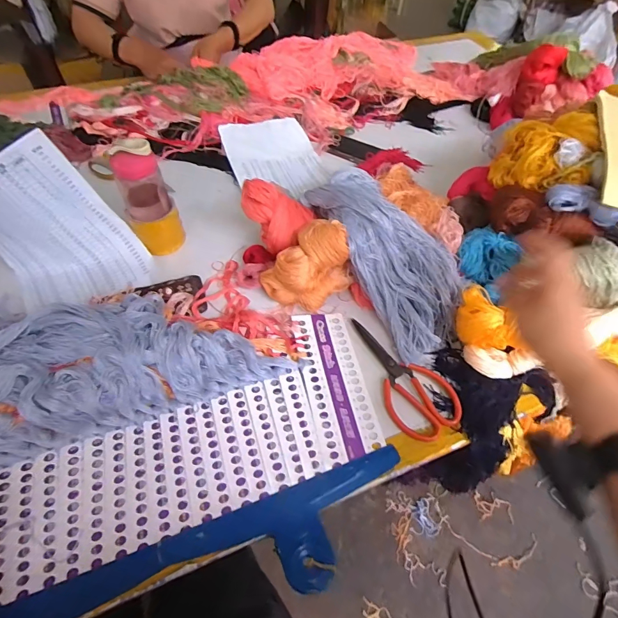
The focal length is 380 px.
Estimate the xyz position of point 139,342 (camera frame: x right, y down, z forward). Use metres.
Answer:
(-0.229, 0.045, 0.513)

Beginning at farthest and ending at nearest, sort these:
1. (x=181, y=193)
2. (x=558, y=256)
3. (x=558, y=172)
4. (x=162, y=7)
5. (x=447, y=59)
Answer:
(x=447, y=59) → (x=162, y=7) → (x=181, y=193) → (x=558, y=172) → (x=558, y=256)

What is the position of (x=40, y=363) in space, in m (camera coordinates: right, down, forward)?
(-0.358, 0.073, 0.507)

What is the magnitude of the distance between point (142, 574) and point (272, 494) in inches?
6.04

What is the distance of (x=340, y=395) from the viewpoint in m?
0.530

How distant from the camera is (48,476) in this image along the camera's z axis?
46.0 centimetres

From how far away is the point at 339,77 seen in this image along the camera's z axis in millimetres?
962

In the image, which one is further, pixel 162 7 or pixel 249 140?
pixel 162 7

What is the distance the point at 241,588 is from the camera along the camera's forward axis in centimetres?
52.3

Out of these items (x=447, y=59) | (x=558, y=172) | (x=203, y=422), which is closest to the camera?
(x=203, y=422)

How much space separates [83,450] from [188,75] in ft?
2.755

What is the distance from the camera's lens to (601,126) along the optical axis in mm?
541

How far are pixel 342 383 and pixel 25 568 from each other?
1.355 feet

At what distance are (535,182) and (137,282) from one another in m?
0.661

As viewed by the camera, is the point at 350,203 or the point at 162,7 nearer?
the point at 350,203

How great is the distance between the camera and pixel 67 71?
64.16 inches

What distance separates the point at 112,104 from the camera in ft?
2.760

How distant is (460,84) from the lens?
1012 millimetres

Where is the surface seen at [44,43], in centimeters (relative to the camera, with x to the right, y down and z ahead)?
(-103.5, -103.7, 148.4)

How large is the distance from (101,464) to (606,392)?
54.2 centimetres

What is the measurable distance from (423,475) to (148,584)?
650 mm

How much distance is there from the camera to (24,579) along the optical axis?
404 mm

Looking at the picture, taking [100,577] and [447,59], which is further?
[447,59]
